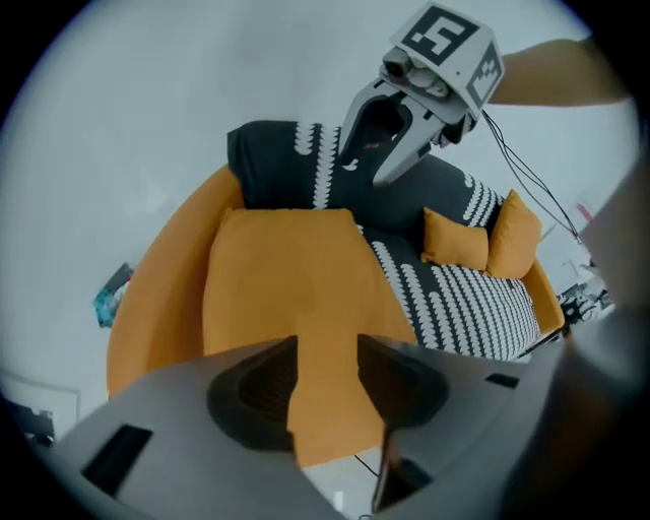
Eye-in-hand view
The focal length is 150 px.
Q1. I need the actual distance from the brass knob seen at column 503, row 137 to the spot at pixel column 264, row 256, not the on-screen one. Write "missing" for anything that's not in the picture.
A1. missing

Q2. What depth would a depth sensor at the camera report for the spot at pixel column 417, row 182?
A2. About 41.0 centimetres

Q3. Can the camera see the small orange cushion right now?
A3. Yep

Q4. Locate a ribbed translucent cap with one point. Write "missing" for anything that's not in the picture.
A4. missing

